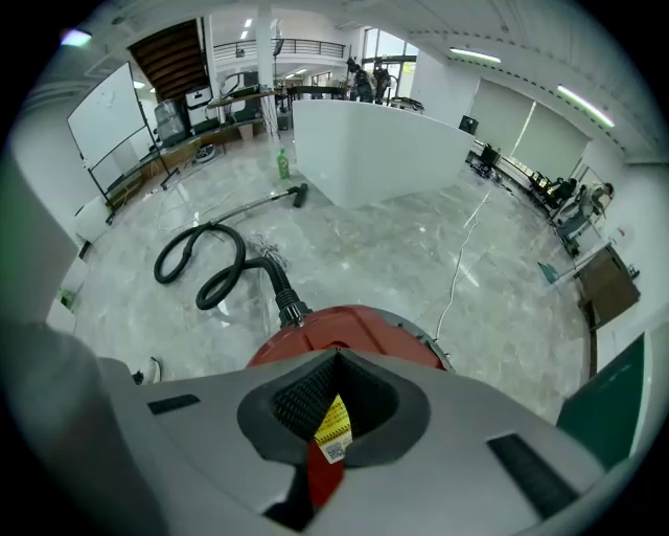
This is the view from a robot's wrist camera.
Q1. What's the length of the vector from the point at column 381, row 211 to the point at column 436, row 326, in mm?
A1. 716 mm

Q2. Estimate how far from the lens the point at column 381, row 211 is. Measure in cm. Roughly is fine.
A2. Estimated at 94 cm.

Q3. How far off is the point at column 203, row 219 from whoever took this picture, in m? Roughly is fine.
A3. About 0.85 m from the camera.

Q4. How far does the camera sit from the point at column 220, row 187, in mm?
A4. Maybe 1090 mm.

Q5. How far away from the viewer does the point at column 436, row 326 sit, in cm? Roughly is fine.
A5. About 57 cm from the camera.

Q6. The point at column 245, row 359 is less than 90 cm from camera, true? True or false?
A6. True.

